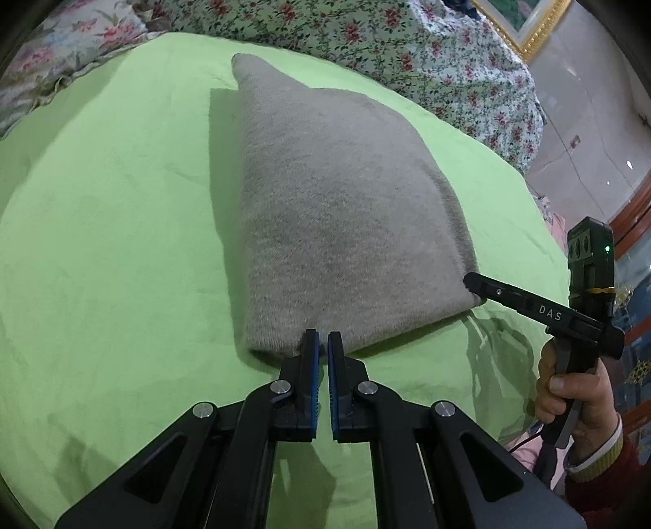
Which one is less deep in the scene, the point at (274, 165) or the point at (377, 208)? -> The point at (274, 165).
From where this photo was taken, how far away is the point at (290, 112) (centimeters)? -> 14.7 centimeters.
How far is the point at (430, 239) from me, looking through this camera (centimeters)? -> 18.1 centimeters.
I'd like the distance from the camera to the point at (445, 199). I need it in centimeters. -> 21.8 centimeters.
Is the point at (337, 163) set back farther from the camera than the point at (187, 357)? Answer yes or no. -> Yes.
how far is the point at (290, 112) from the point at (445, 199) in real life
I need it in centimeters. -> 16.4 centimeters.
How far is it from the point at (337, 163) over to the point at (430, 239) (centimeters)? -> 9.2 centimeters.
